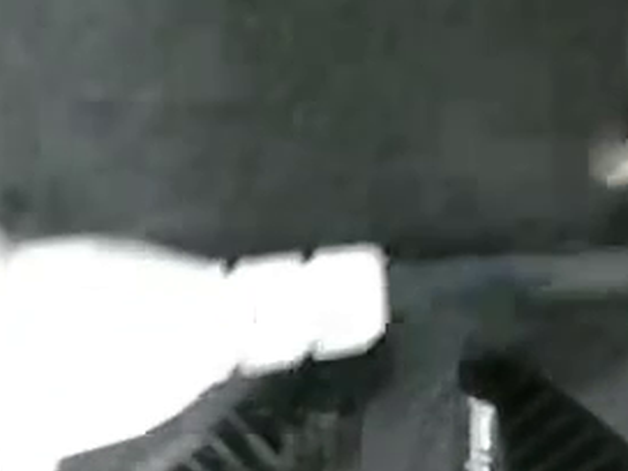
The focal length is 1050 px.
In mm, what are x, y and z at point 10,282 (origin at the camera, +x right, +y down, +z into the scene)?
(-30, 5, 107)

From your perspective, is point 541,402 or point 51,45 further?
point 541,402

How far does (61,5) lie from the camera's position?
0.087m

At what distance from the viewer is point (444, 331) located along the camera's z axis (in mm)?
117

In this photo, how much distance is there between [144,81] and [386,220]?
0.028m

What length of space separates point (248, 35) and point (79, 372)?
0.044m

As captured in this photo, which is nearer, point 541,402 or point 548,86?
point 548,86

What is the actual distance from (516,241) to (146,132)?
3.9 centimetres

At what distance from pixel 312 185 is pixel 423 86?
0.015 m

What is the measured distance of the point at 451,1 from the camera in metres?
0.088

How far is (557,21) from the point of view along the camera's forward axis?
0.294ft

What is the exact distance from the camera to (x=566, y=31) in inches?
3.56

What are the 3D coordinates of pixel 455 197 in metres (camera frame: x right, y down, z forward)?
(0.014, -0.004, 0.103)

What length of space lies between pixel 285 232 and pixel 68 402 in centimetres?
3.2

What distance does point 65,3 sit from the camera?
0.087m

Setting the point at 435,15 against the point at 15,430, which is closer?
the point at 435,15

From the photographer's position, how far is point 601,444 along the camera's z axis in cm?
10.7

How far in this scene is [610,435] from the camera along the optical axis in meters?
0.108

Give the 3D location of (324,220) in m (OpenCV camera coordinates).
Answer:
(0.001, -0.001, 0.105)

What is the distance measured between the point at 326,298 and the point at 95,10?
0.039 metres

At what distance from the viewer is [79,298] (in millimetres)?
108
